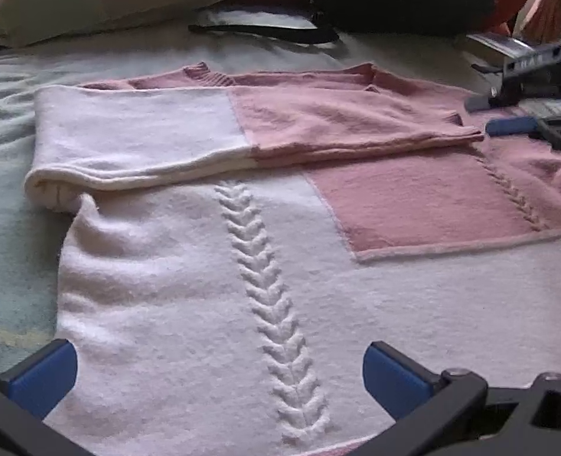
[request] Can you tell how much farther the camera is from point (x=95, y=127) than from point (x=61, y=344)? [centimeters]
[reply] 17.2
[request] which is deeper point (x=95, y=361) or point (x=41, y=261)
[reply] point (x=41, y=261)
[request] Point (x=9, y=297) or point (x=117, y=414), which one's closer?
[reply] point (x=117, y=414)
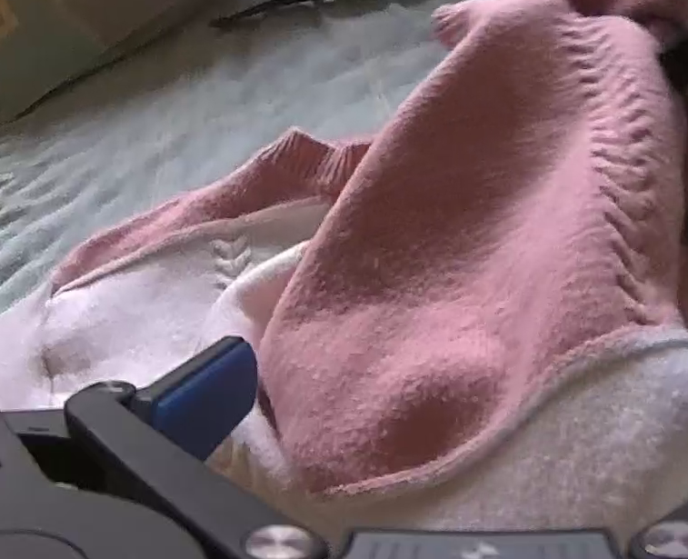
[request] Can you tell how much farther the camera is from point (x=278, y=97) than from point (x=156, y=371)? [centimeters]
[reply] 16.2
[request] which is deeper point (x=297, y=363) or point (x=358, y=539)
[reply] point (x=297, y=363)
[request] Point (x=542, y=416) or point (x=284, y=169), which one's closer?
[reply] point (x=542, y=416)
